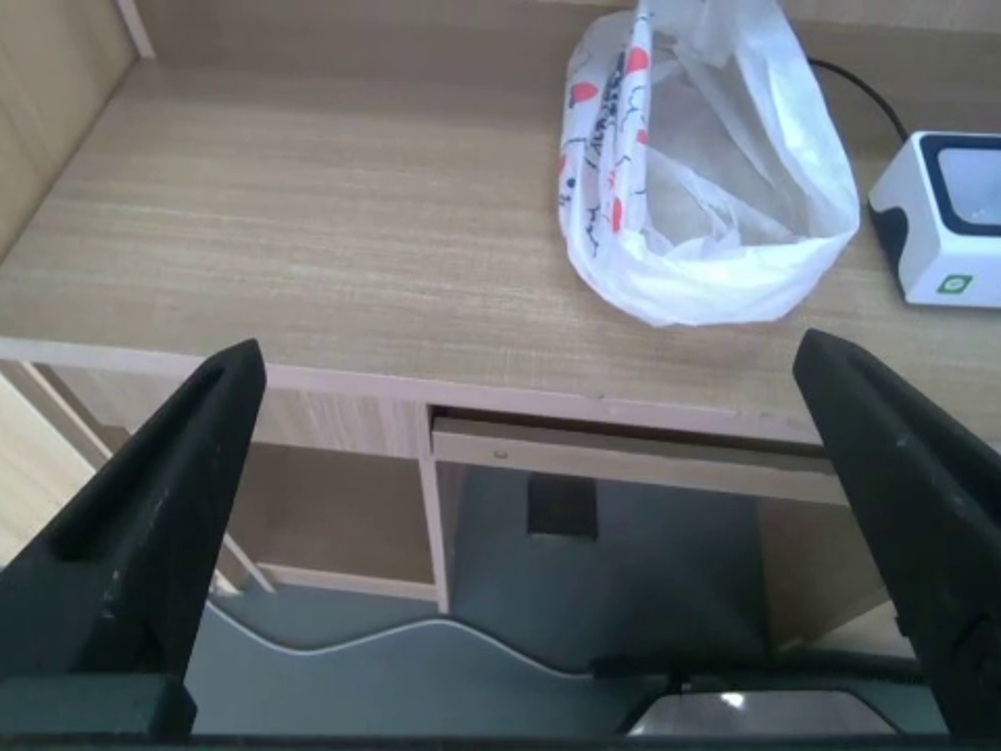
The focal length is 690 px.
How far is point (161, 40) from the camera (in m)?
0.638
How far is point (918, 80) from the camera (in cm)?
63.7
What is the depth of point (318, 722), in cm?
99.3
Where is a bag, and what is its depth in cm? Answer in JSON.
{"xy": [693, 170], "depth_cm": 54.5}
